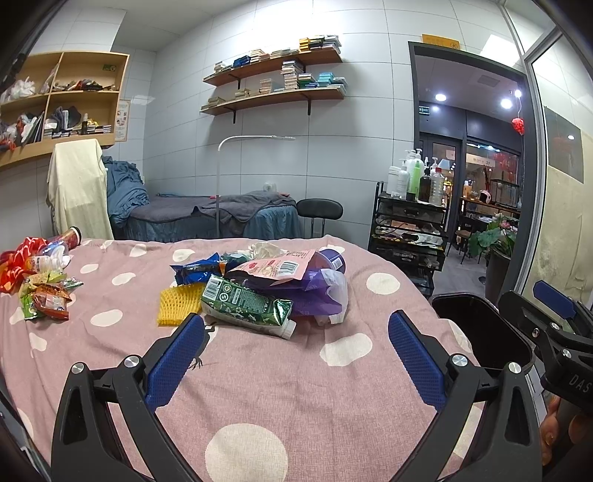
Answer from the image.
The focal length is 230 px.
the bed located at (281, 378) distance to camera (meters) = 0.20
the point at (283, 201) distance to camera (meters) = 1.41
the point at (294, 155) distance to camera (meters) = 1.57
